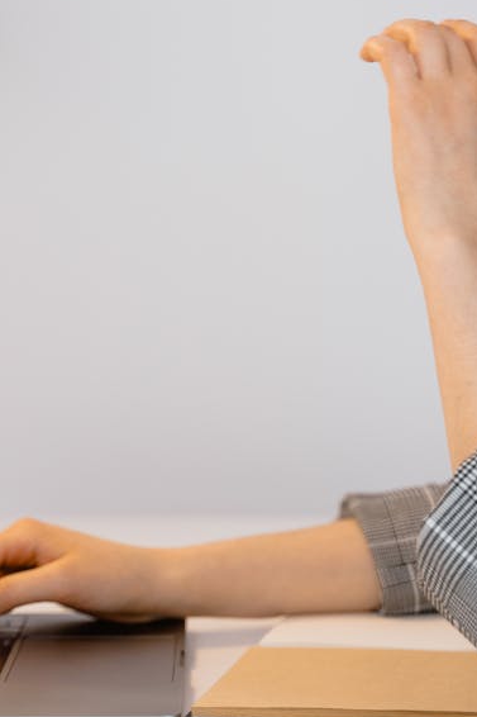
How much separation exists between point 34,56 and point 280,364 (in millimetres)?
458

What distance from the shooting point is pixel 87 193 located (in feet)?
5.90

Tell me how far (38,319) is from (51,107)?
0.25 metres

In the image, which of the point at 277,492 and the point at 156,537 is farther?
the point at 277,492

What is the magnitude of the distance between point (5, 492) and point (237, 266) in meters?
0.39

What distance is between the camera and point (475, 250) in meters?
0.92

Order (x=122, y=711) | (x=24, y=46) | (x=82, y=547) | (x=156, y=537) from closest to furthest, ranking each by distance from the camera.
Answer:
(x=122, y=711)
(x=82, y=547)
(x=156, y=537)
(x=24, y=46)

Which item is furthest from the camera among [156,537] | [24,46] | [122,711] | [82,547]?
[24,46]

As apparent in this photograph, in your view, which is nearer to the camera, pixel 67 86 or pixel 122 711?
pixel 122 711

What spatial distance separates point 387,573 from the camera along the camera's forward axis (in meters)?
1.18

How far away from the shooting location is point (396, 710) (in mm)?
898

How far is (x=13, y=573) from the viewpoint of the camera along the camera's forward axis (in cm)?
114

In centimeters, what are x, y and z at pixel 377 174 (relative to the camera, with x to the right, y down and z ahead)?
(16, -21, 178)

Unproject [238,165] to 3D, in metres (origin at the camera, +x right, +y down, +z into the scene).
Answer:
(0.00, -0.22, 1.79)

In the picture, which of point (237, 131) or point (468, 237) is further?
point (237, 131)

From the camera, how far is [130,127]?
1784 mm

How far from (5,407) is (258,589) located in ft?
2.46

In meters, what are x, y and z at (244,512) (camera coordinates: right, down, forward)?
(0.01, 0.18, 1.85)

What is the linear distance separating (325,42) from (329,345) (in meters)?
0.35

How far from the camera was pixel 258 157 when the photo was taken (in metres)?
1.79

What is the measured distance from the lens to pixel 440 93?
3.18ft

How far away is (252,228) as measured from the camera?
1799mm

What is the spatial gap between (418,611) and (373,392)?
2.18ft
